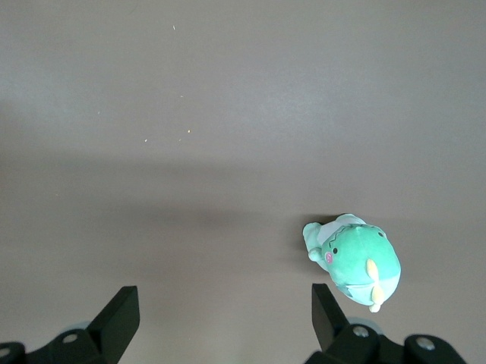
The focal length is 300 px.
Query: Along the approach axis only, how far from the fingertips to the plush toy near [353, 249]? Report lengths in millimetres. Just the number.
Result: 224
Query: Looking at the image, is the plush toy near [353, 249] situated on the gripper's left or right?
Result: right
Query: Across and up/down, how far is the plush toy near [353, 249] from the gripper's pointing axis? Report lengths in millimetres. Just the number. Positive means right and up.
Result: 159, -57
